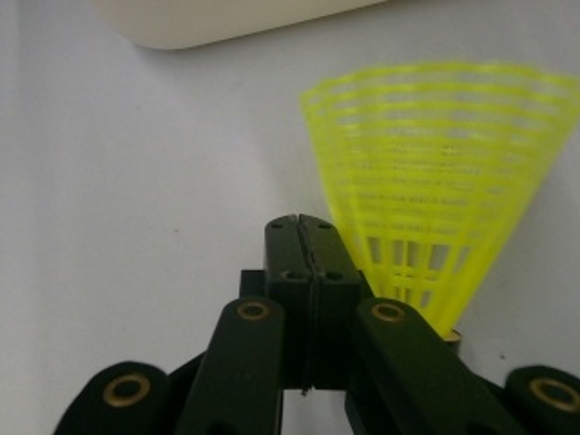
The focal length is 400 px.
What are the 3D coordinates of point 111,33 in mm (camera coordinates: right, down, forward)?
(-74, -76, 156)

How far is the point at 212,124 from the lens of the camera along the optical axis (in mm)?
142

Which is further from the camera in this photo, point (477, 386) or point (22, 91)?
point (22, 91)

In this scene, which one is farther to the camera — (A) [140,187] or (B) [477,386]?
(A) [140,187]

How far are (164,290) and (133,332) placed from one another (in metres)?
0.016

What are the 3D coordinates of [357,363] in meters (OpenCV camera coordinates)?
(0.012, 0.026, 0.070)

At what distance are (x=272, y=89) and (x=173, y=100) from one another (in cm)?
3.8

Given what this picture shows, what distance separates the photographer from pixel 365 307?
0.071 metres

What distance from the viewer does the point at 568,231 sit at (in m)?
0.126

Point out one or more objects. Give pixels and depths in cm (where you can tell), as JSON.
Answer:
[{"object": "bin", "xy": [220, 20], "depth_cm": 13.0}, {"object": "shuttlecock", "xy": [439, 173]}]

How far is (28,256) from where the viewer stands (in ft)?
0.431

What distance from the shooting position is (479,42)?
146mm

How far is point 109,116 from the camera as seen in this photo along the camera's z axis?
0.476 feet

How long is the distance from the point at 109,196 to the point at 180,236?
3.1 cm

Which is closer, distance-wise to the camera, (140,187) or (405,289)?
(405,289)

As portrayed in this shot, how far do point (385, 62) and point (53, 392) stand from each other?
158 millimetres

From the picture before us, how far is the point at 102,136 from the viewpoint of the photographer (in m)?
0.143

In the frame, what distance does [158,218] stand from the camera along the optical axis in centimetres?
13.3
